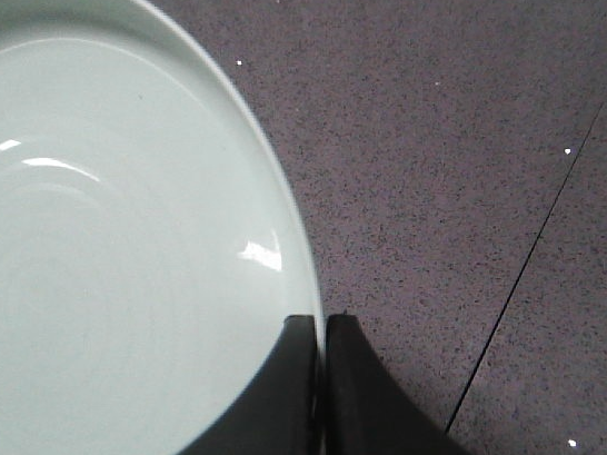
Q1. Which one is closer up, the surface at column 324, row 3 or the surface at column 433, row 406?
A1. the surface at column 433, row 406

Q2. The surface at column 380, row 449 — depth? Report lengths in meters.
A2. about 0.070 m

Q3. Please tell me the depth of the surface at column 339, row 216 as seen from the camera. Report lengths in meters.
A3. about 0.488 m

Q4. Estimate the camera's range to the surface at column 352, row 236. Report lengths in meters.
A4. about 0.474 m

